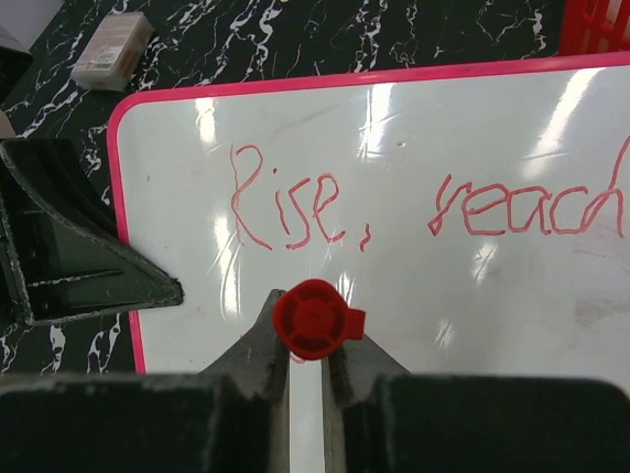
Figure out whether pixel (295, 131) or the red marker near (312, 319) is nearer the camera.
The red marker near (312, 319)
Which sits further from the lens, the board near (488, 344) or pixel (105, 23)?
Pixel (105, 23)
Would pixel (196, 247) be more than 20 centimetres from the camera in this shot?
Yes
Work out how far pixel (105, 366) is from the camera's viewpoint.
About 38.3 centimetres
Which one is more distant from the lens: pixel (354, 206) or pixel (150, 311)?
Pixel (150, 311)
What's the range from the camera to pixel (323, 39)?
About 51.2 centimetres
